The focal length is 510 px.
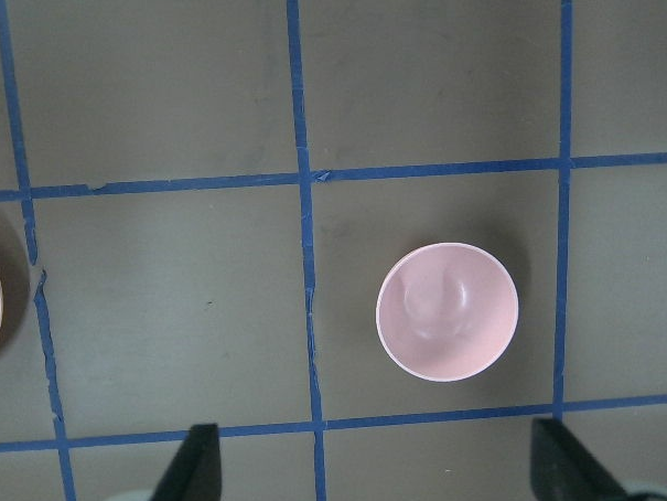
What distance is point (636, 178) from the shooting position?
46.2 cm

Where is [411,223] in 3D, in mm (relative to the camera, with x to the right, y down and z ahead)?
(70, -24, 461)

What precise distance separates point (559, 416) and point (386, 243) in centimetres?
24.5

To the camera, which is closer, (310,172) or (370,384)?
(310,172)

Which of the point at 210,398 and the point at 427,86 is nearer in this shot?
the point at 427,86

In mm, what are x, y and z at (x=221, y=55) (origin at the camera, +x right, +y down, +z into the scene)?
(-94, -163, 427)

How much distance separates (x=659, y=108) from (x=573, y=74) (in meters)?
0.086

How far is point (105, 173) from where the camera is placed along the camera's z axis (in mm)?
440

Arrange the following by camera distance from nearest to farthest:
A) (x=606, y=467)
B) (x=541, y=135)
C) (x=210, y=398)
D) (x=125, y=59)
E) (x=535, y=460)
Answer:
(x=535, y=460)
(x=125, y=59)
(x=541, y=135)
(x=210, y=398)
(x=606, y=467)

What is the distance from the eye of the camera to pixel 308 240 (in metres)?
0.459

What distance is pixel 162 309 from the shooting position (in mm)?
463

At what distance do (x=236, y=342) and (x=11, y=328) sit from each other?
0.201m

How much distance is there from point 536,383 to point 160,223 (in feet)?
1.253

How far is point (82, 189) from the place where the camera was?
44.1 cm

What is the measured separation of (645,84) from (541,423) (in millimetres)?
422

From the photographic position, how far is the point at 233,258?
1.503ft

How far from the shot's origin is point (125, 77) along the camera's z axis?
1.400 ft

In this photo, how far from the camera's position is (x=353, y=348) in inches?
18.88

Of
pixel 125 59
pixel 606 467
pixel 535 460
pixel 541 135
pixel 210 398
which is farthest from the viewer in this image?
pixel 606 467

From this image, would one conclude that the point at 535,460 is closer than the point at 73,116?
Yes

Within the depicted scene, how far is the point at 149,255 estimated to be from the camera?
1.489ft

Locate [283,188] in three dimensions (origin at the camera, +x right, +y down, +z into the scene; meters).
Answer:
(-0.044, -0.055, 0.449)

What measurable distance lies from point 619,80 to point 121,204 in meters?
0.447
